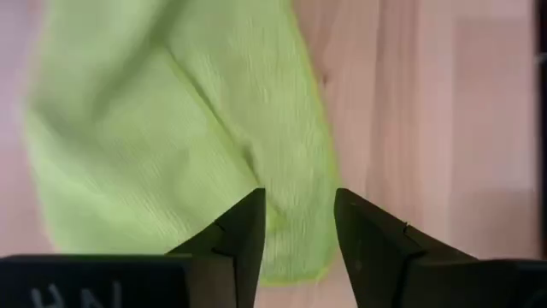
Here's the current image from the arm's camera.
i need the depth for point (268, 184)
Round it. about 15 cm
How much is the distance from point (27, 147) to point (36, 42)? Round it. about 7 cm
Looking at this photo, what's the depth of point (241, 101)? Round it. about 16 cm
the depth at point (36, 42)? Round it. about 18 cm
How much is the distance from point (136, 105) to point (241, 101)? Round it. about 6 cm
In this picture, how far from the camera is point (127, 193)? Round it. about 15 cm
